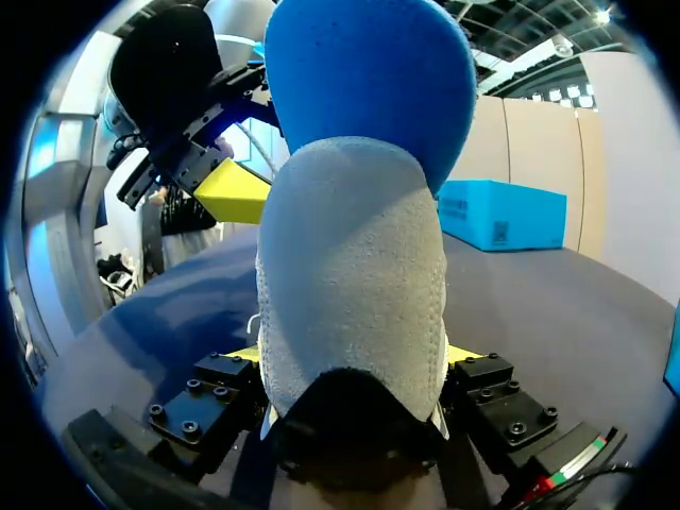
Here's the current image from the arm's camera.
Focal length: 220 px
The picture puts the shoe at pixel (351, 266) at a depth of 6 cm.
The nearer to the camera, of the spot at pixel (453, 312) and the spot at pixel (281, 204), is the spot at pixel (281, 204).
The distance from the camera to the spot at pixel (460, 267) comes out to 32 cm.
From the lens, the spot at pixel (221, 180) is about 7 cm away.
